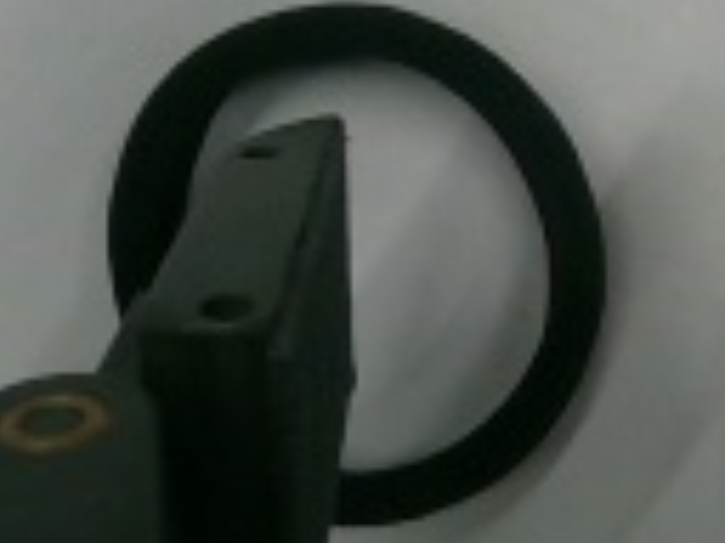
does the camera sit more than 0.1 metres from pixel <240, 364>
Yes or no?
No.

